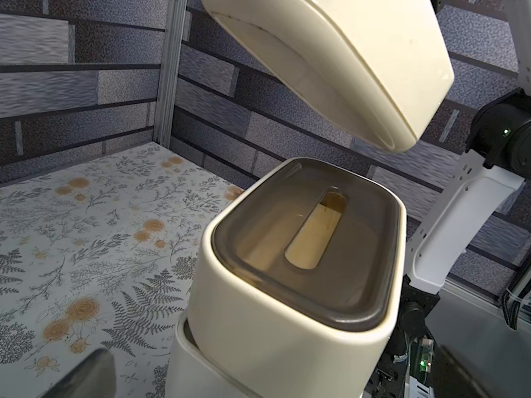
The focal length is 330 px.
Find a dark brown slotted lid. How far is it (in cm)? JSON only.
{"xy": [340, 291], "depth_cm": 17.5}
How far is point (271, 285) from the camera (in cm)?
16.5
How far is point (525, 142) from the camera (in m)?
0.34
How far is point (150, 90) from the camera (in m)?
0.96
